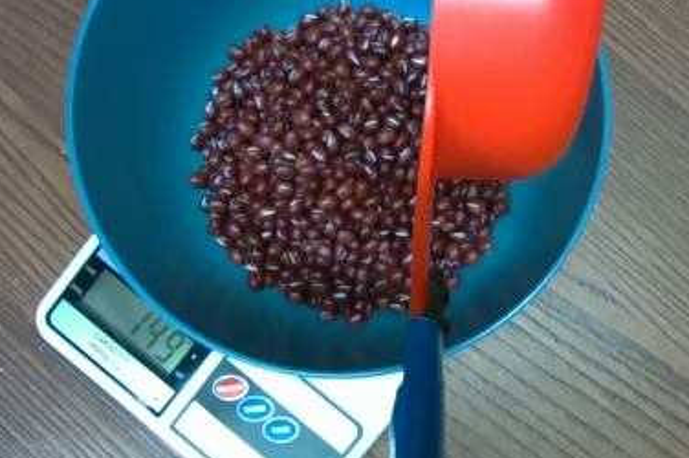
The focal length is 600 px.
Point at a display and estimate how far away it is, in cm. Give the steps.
Position in the image: (112, 301)
Edges: (92, 285), (180, 359)
Apparent size = sqrt((180 - 92)**2 + (359 - 285)**2) = 115 px
Actual size ~ 5.0 cm
Depth = focal length * actual size / apparent size = 600 * 5.0 / 115 = 26.1 cm
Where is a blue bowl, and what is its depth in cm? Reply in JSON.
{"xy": [165, 19], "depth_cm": 20.6}
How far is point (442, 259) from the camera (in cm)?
23.3
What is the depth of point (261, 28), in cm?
23.5
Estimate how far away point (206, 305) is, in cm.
19.1
